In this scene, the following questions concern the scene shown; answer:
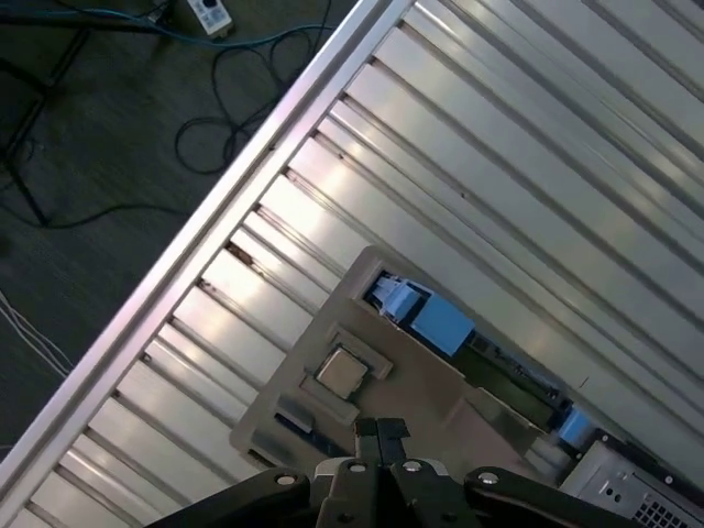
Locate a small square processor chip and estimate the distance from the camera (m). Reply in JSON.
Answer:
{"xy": [342, 373], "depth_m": 0.353}

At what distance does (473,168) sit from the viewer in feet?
1.231

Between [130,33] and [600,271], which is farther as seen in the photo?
[130,33]

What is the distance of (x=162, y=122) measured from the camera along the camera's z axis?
3.895ft

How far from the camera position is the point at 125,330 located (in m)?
0.369

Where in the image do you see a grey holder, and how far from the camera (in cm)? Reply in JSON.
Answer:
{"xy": [424, 385], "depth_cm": 36.9}

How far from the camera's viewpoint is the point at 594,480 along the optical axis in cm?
36.5

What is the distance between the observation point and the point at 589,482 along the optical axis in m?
0.368

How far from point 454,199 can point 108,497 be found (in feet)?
1.291

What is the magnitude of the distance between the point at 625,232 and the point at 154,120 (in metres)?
1.183

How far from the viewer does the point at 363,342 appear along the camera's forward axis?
1.172ft

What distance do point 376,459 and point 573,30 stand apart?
41.1cm

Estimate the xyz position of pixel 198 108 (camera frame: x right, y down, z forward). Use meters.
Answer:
(-0.416, -0.445, 1.190)

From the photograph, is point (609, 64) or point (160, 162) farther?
point (160, 162)

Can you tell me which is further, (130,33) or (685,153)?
(130,33)

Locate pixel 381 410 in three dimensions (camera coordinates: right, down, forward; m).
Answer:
(0.026, 0.118, 0.368)

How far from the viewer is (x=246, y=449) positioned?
0.344 metres

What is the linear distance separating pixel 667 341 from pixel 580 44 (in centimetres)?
27.3

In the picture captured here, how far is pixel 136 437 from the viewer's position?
0.371m
